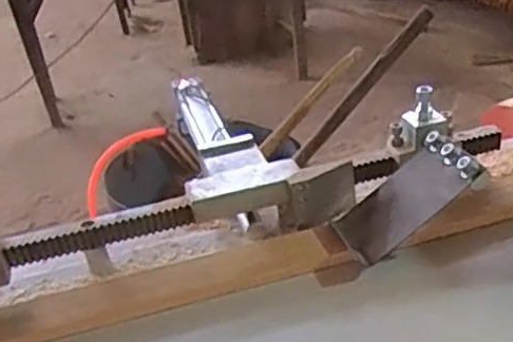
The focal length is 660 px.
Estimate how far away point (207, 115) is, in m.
0.897
